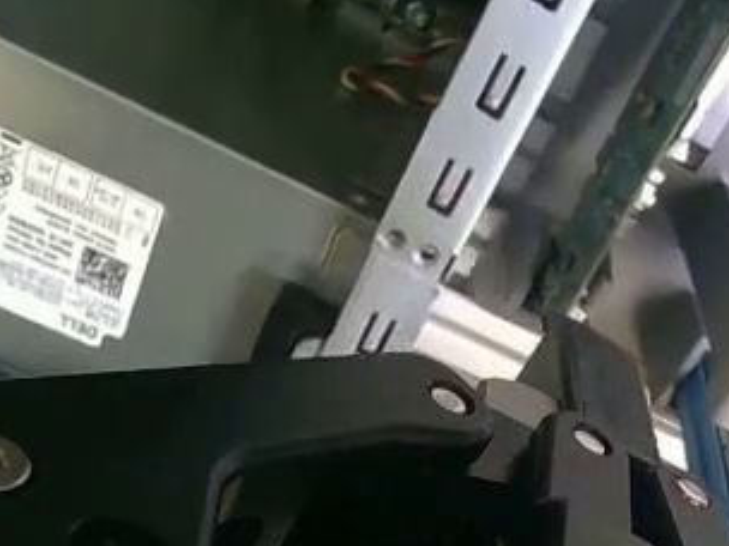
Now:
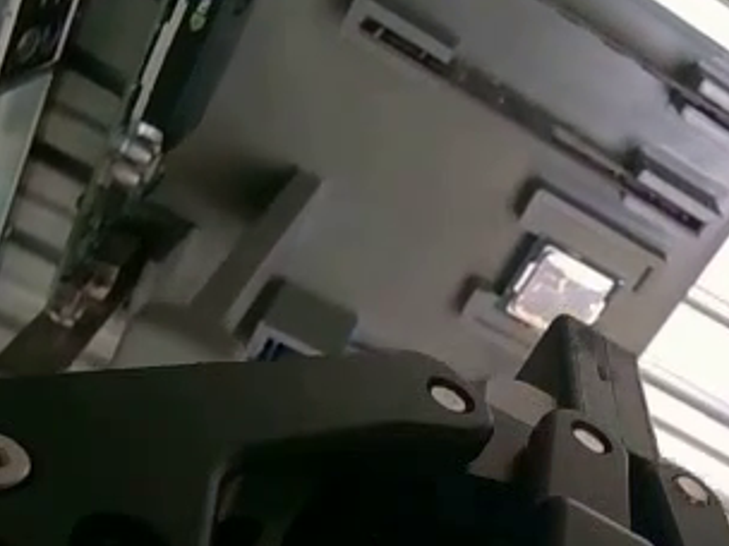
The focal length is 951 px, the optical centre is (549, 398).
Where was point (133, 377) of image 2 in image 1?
on the gripper
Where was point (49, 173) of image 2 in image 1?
hidden
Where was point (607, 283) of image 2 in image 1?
out of view
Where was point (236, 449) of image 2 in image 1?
on the gripper
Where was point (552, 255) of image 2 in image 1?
out of view
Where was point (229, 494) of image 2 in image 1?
on the gripper
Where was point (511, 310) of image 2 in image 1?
out of view
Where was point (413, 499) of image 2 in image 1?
on the gripper
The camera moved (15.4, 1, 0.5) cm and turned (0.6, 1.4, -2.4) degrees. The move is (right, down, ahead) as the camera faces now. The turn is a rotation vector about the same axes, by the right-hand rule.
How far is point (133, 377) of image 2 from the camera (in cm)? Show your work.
In image 1: it moves with the camera, so can't triangulate
Depth by eye ≈ 8.7 cm
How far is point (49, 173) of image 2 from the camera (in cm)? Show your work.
In image 1: hidden, so can't triangulate
Depth by eye ≈ 35.9 cm
